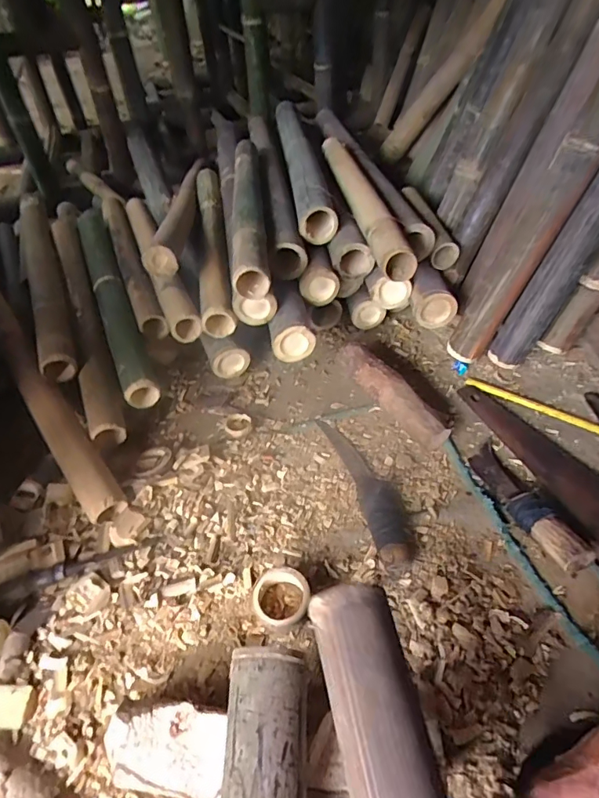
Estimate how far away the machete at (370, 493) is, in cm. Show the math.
Edge pixels: (327, 423), (395, 567)
True span across the view ≈ 24.4 cm
Span in the image = √((395 - 327)² + (567 - 423)²) = 159 px
Focal length ≈ 470 px
Distance = focal length · true span / span in the image = 470 · 24.4 / 159 = 72.1 cm
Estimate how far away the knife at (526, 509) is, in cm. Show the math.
Edge pixels: (478, 450), (598, 571)
True span across the view ≈ 24.6 cm
Span in the image = √((598 - 478)² + (571 - 450)²) = 170 px
Distance = focal length · true span / span in the image = 470 · 24.6 / 170 = 68.0 cm
